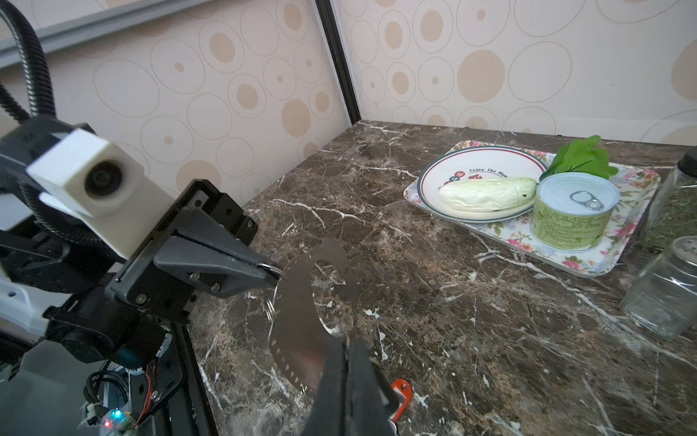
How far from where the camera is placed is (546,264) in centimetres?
30.9

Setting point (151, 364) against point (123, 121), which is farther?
point (123, 121)

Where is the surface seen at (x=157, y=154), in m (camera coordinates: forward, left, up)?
(0.578, 0.453, 0.134)

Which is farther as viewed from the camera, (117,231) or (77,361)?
(77,361)

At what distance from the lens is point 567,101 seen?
0.473 meters

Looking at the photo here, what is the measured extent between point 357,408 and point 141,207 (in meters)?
0.192

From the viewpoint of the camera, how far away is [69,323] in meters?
0.289

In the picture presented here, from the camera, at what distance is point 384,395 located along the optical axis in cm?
18.4

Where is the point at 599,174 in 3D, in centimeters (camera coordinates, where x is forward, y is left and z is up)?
(29.5, -30.3, 4.6)

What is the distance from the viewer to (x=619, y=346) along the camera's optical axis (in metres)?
0.233

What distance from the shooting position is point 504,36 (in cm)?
48.7

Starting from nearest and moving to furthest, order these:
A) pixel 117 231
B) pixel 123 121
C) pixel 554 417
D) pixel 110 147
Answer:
pixel 110 147 → pixel 117 231 → pixel 554 417 → pixel 123 121

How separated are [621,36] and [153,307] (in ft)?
2.251

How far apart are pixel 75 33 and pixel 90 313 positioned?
18.27 inches

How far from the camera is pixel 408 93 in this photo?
71.2 cm

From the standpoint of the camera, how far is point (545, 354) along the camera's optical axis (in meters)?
0.246

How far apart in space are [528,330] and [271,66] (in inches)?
30.93

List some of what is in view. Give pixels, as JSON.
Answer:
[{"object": "tilted keyring", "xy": [292, 324]}, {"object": "wire ring", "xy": [272, 269]}]
